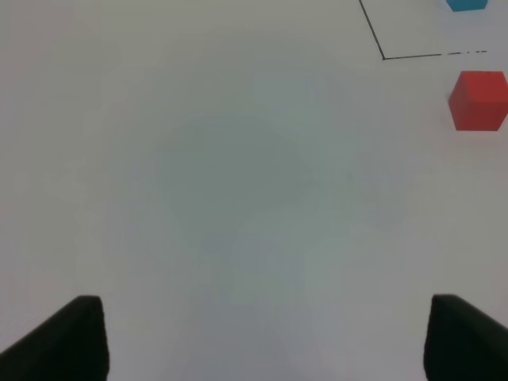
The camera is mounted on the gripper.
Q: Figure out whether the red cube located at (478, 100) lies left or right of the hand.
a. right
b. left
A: a
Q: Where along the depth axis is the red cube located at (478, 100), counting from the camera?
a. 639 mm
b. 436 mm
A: b
